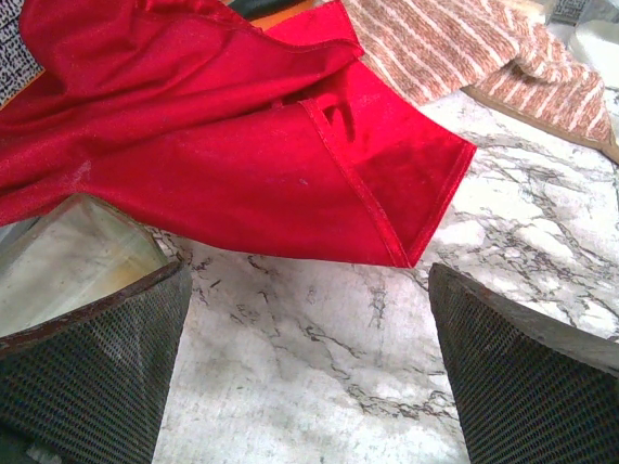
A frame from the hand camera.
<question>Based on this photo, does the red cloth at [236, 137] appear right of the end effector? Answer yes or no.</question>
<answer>No.</answer>
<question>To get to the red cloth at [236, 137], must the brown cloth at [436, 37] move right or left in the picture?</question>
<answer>Left.</answer>
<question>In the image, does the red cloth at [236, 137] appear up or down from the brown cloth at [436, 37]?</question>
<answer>Down.</answer>
